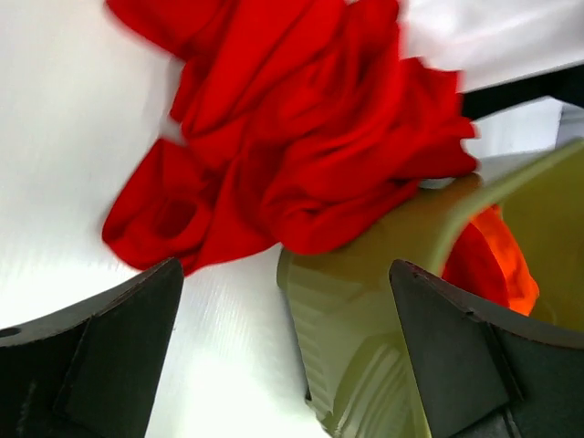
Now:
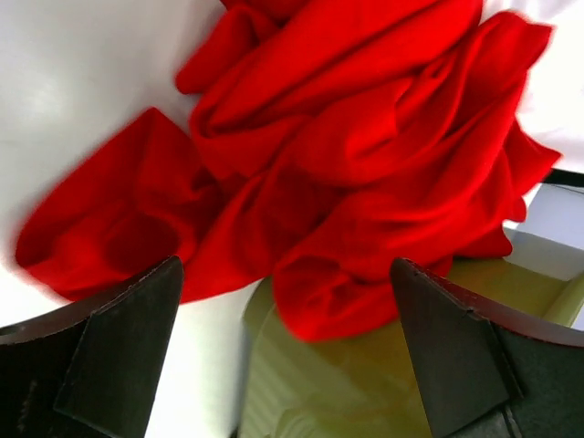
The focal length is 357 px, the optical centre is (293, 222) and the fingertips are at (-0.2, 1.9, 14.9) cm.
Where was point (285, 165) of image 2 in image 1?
[250, 144]
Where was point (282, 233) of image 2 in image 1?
[263, 187]
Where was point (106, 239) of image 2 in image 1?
[155, 223]
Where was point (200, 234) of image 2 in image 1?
[213, 205]
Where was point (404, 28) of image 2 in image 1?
[294, 33]
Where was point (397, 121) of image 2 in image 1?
[315, 91]
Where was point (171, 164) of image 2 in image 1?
[181, 167]
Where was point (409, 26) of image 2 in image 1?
[296, 30]
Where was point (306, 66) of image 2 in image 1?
[239, 77]
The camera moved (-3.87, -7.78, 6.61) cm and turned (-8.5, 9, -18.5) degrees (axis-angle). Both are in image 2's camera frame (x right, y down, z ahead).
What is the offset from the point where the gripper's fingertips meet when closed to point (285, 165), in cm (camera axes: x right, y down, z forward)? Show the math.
Match in image 1: (250, 144)
Lens distortion: small
Corrected for the turn = (250, 144) rotated by (8.5, -9, 18.5) degrees = (227, 64)
Parallax in y = 64 - 165 = -101 px
Pixels from centre = 64 - 222 = -158 px
Depth = (focal length * move down - pixels from centre * move ahead) / parallax = (357 * (-7.78) - (-158) * 6.61) / (-101) = (-2777.46 - (-1044.38)) / (-101) = -1733.08 / (-101) = 17.2 cm
Right of the camera = (x - centre x) * depth / focal length = (285 - 293) * 17.2 / 357 = -0.4 cm
Down from the camera = (y - centre y) * depth / focal length = (165 - 222) * 17.2 / 357 = -2.7 cm
Offset = (right, down, depth) - fingertips = (-0.4, -2.7, 17.2) - (-0.2, 1.9, 14.9) = (-0.2, -4.6, 2.3) cm
Would closing now pinch that exact spot? no
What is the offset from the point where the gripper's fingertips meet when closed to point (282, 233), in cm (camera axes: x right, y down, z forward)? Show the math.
Match in image 1: (263, 187)
Lens distortion: small
Corrected for the turn = (263, 187) rotated by (8.5, -9, 18.5) degrees = (227, 114)
Parallax in y = 114 - 233 = -119 px
Pixels from centre = 114 - 222 = -108 px
Depth = (focal length * move down - pixels from centre * move ahead) / parallax = (357 * (-7.78) - (-108) * 6.61) / (-119) = (-2777.46 - (-713.88)) / (-119) = -2063.58 / (-119) = 17.3 cm
Right of the camera = (x - centre x) * depth / focal length = (282 - 293) * 17.3 / 357 = -0.5 cm
Down from the camera = (y - centre y) * depth / focal length = (233 - 222) * 17.3 / 357 = 0.5 cm
Offset = (right, down, depth) - fingertips = (-0.5, 0.5, 17.3) - (-0.2, 1.9, 14.9) = (-0.3, -1.4, 2.4) cm
Would closing now pinch that exact spot? no
